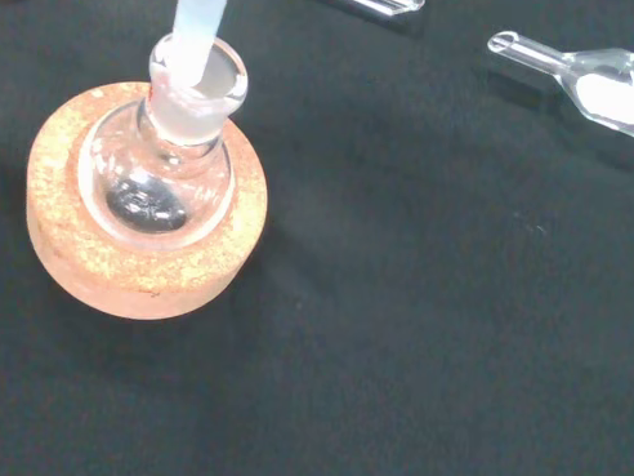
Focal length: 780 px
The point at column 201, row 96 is 8.3 centimetres above the tabletop.
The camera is 26.6 centimetres above the tabletop.
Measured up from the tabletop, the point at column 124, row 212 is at 3.0 centimetres.
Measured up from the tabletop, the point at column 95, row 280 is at 2.4 centimetres.
